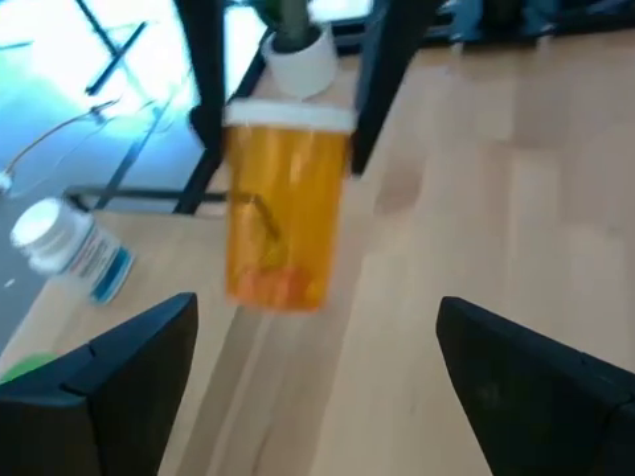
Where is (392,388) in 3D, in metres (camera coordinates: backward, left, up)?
(-0.388, -0.066, -0.134)

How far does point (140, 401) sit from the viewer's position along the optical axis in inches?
2.76

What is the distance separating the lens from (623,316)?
382 mm

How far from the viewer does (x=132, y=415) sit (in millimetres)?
68

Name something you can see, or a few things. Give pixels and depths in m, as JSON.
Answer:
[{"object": "orange medicine bottle", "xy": [283, 217], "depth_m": 0.145}]

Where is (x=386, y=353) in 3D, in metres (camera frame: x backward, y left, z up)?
(-0.408, -0.064, -0.109)

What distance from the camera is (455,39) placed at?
2.013ft

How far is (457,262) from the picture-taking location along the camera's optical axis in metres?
0.447

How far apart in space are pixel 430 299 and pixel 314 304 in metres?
0.299

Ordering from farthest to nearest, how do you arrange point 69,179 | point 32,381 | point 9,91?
point 9,91 → point 69,179 → point 32,381

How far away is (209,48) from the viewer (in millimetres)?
135

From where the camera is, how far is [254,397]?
16.11 inches

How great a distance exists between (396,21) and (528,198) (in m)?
0.384

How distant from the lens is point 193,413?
264 millimetres

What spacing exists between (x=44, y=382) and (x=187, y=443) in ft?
0.742

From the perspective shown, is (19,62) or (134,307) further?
(19,62)

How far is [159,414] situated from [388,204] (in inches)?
17.72

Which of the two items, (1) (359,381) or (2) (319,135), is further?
(1) (359,381)
